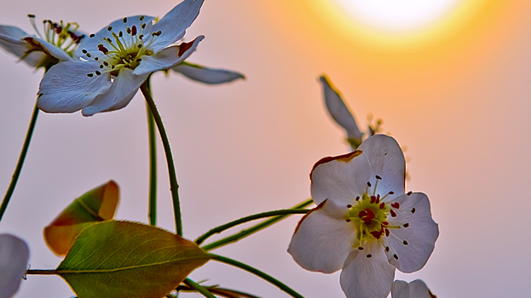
| est. distance the white pear blossom @ x=364, y=223 to the green leaf @ x=127, y=265 | 5 centimeters. |
| lens-to-green leaf @ x=127, y=265 distance | 18 centimeters. |
| depth at the white pear blossom @ x=364, y=223 | 21 centimeters. |
